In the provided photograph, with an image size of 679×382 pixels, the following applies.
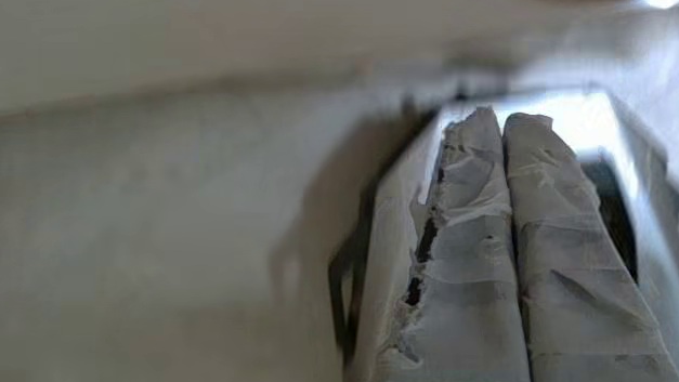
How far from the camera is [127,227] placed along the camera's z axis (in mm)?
1017

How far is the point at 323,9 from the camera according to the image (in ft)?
0.862

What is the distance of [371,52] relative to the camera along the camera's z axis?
10.54 inches

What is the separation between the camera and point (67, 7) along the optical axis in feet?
0.841

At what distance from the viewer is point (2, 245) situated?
104.2cm

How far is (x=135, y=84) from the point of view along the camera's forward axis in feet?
0.865

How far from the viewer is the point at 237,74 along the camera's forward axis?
0.267 m

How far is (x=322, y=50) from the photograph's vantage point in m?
0.266

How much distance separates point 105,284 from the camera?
1034 mm
